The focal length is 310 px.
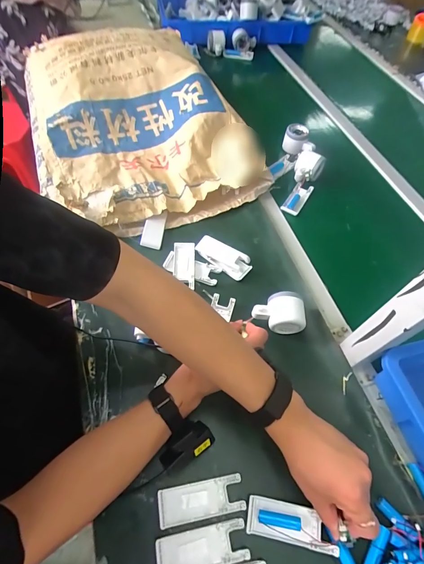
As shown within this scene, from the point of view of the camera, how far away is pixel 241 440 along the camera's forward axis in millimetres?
428

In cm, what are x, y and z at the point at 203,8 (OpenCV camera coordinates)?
(-3.7, -116.5, 131.4)

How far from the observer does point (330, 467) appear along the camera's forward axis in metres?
0.318

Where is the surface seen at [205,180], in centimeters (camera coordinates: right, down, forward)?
(-1.6, -22.6, 69.0)

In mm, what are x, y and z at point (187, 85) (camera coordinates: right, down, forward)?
(-65, -513, 808)

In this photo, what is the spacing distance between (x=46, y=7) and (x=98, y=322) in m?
1.202

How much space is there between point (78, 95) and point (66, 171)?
0.239 m

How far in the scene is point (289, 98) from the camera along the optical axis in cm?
123.6

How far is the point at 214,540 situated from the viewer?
36.9cm

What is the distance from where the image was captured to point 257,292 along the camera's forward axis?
0.556 metres

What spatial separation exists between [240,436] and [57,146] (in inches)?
28.01

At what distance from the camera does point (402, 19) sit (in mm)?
1510

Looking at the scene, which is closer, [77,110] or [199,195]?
[199,195]

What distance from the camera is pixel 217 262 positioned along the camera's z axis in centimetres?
59.4

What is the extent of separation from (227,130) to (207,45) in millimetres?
853

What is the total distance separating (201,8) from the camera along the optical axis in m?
1.316

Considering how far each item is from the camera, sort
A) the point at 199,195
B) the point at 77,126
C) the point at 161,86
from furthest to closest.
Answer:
the point at 161,86 > the point at 77,126 > the point at 199,195

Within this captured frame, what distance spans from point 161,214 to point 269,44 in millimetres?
1147

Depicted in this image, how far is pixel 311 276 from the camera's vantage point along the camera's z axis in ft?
1.945

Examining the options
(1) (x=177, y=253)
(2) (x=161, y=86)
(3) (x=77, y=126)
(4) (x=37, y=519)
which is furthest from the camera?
(2) (x=161, y=86)

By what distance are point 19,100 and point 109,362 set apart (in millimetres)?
1330

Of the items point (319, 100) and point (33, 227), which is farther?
point (319, 100)
